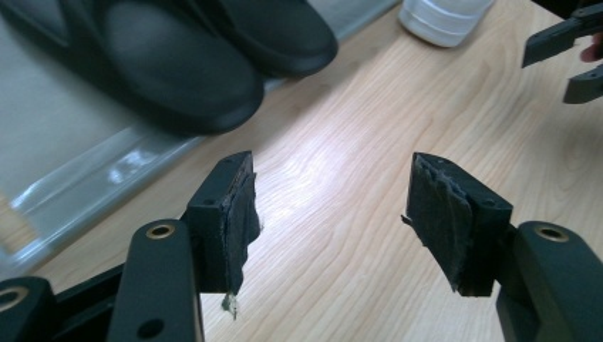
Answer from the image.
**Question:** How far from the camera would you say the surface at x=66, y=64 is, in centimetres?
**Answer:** It's roughly 22.9 cm from the lens.

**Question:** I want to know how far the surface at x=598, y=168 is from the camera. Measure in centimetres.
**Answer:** The camera is 30.4 cm from the surface at x=598, y=168.

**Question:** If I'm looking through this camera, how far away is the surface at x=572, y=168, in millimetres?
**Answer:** Approximately 298 mm.

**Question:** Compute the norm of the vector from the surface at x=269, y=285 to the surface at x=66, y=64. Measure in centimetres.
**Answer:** About 22.0 cm.

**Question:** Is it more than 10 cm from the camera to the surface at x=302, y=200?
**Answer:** Yes.

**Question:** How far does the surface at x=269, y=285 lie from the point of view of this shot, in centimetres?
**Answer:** It's about 19.6 cm away.

